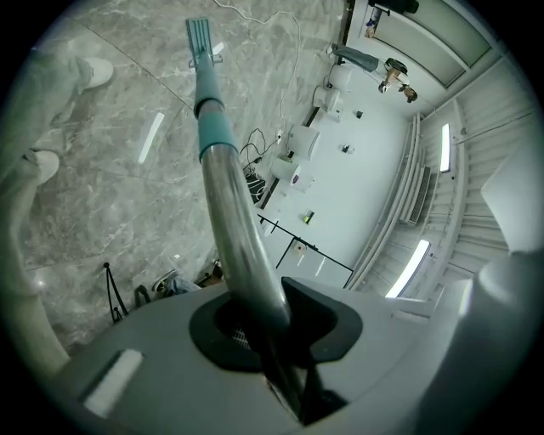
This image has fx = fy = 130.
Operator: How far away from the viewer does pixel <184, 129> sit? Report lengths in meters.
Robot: 0.488m
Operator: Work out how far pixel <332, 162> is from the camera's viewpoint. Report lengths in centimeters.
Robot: 248.8cm
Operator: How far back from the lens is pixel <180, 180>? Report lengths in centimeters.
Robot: 64.7cm
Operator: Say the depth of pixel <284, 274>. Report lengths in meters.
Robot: 1.377m
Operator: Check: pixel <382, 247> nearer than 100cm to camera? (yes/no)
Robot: No
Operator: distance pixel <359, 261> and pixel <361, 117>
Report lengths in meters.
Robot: 3.399m
